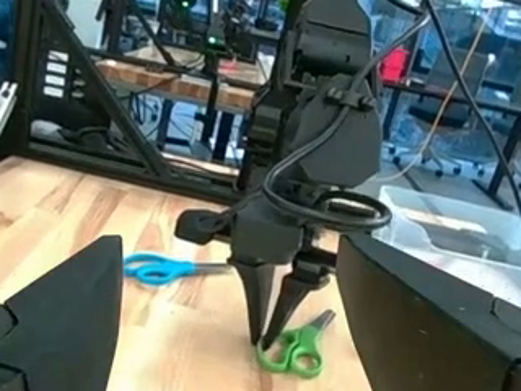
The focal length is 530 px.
Horizontally in the image, which side of the gripper is the green scissors @ (298, 360) on?
Answer: Right.
To come in line with the gripper, should the blue scissors @ (157, 271) be moved right or left in this photo?
Answer: Right.
Would a 35 centimetres advance along the gripper axis leave the fingertips short of the level of the green scissors @ (298, 360)? True or false?
Answer: False.
Please state whether the blue scissors @ (157, 271) is down or up from the green scissors @ (298, 360) in the image frame.
Answer: Up.
